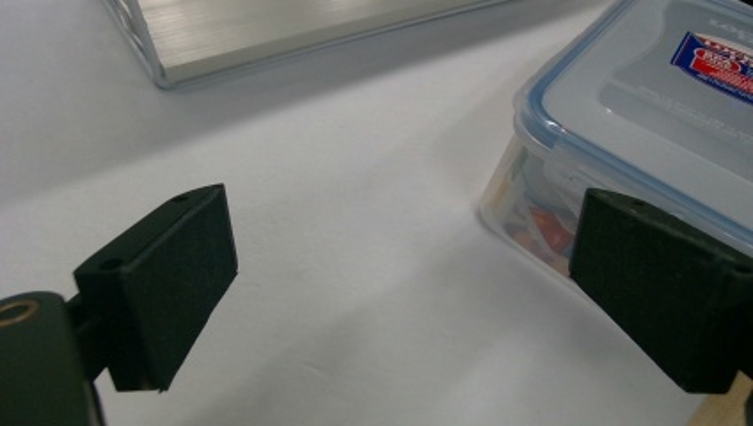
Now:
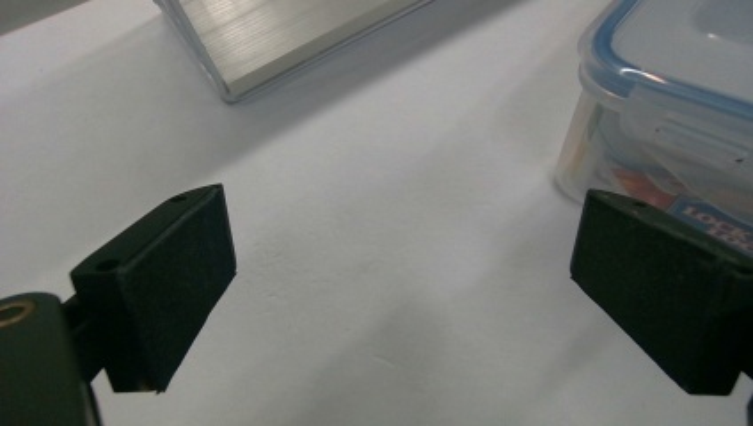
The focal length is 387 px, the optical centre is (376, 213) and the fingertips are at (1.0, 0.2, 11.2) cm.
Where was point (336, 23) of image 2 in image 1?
[288, 33]
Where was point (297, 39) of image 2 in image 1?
[246, 39]
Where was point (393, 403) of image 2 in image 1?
[318, 412]
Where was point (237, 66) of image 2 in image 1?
[177, 52]
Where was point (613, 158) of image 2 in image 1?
[531, 198]
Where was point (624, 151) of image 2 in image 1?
[541, 193]
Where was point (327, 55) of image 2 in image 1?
[275, 61]
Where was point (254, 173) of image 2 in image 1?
[187, 165]
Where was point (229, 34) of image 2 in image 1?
[170, 18]
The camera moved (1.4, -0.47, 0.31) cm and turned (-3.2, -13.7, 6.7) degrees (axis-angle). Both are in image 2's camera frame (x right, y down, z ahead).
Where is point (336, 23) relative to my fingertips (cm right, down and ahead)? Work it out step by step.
In image 1: (288, 33)
Lens distortion: small
Without the rotation = (288, 33) rotated by (3.2, 13.7, -6.7) degrees = (359, 18)
Disparity in x = 359 - 336 = 23 px
Pixels from centre = 359 - 376 = -17 px
Depth = (focal length * move right - pixels from centre * move ahead) / disparity = (387 * 1.4 - (-17) * 0.31) / 23 = (541.8 - (-5.27)) / 23 = 547.07 / 23 = 23.8 cm
Right of the camera = (x - centre x) * depth / focal length = (336 - 376) * 23.8 / 387 = -2.5 cm
Down from the camera = (y - centre y) * depth / focal length = (23 - 213) * 23.8 / 387 = -11.7 cm
From the fingertips = (right, down, depth) - fingertips = (-2.5, -11.7, 23.8) - (1.0, 0.2, 11.2) = (-3.5, -11.9, 12.6) cm
Between the fingers? no
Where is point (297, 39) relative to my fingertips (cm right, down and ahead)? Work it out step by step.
In image 1: (246, 39)
Lens distortion: small
Without the rotation = (246, 39) rotated by (3.2, 13.7, -6.7) degrees = (321, 34)
Disparity in x = 321 - 297 = 24 px
Pixels from centre = 321 - 376 = -55 px
Depth = (focal length * move right - pixels from centre * move ahead) / disparity = (387 * 1.4 - (-55) * 0.31) / 24 = (541.8 - (-17.05)) / 24 = 558.85 / 24 = 23.3 cm
Right of the camera = (x - centre x) * depth / focal length = (297 - 376) * 23.3 / 387 = -4.8 cm
Down from the camera = (y - centre y) * depth / focal length = (39 - 213) * 23.3 / 387 = -10.5 cm
From the fingertips = (right, down, depth) - fingertips = (-4.8, -10.5, 23.3) - (1.0, 0.2, 11.2) = (-5.8, -10.7, 12.1) cm
Between the fingers? no
